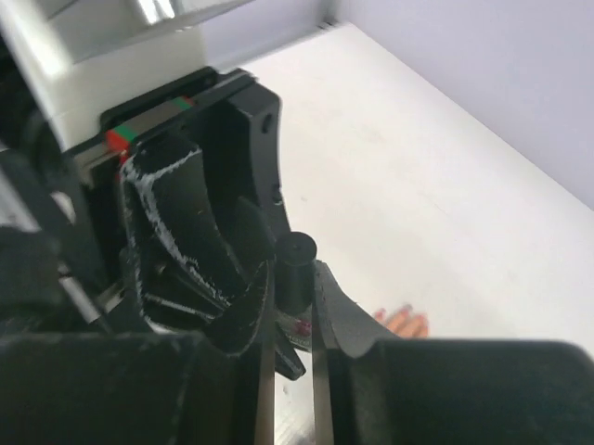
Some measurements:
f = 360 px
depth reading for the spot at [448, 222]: 22.8 inches
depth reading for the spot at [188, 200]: 4.5 inches
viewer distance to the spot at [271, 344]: 3.8 inches
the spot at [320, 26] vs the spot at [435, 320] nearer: the spot at [435, 320]
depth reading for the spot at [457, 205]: 23.7 inches
